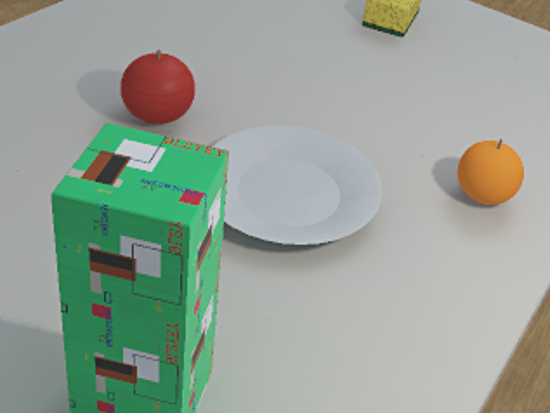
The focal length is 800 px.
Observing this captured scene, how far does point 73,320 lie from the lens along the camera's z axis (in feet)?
1.531

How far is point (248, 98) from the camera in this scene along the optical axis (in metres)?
0.837

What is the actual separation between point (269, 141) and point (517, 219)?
0.800ft

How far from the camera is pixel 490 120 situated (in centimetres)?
85.0

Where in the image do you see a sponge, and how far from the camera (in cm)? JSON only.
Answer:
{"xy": [392, 6], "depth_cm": 95.1}

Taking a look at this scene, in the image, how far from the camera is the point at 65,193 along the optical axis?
0.408 metres

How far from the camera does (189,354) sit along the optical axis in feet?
1.574

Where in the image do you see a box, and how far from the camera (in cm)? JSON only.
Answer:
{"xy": [139, 281], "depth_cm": 43.3}

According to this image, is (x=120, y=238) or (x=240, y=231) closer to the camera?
(x=120, y=238)

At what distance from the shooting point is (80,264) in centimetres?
43.6

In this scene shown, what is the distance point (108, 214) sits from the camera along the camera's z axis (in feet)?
1.336

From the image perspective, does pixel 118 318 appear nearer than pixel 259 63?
Yes

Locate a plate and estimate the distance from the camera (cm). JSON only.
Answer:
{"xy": [297, 184], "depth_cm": 73.1}

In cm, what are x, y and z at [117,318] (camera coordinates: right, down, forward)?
(-8.6, 6.1, 45.7)

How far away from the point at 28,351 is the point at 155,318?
0.168m

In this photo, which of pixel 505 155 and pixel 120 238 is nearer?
pixel 120 238

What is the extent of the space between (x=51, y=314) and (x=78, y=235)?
0.655 feet

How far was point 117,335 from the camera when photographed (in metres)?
0.466

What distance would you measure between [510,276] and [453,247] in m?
0.055

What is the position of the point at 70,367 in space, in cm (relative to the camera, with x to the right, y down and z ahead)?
(-12.0, 9.4, 49.6)
